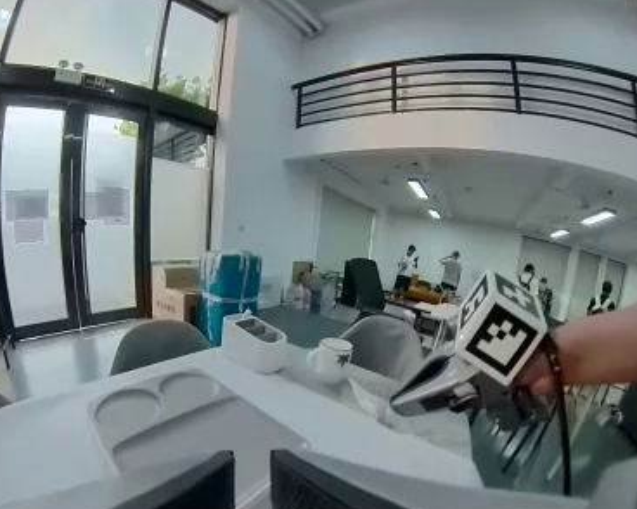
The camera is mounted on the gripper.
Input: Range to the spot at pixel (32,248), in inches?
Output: Approx. 58.9 inches.
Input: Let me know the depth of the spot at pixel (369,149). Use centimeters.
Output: Approx. 339.2 centimeters.
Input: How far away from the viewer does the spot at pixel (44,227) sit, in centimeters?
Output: Approx. 159.4 centimeters.
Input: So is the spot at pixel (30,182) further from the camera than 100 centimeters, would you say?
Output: Yes.
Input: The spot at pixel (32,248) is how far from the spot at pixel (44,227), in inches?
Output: Approx. 8.9 inches.
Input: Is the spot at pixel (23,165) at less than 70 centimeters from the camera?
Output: No.
